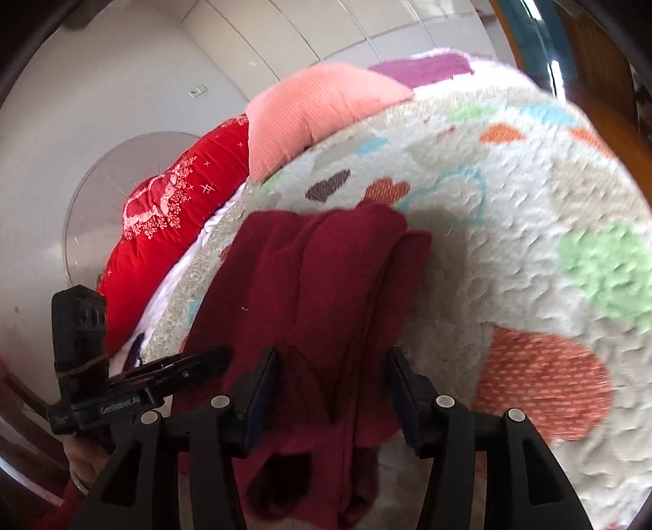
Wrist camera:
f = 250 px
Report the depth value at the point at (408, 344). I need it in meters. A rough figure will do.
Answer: The point at (408, 344) sits about 0.15 meters away.
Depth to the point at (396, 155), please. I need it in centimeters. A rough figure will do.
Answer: It's roughly 31 centimeters from the lens.
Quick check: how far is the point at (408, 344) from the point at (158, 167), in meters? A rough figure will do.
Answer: Around 1.76 meters, point to point.
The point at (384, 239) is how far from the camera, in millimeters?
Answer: It's roughly 142 millimeters from the lens.
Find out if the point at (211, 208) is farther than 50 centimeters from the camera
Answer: yes
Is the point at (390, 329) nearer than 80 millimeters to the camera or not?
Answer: no
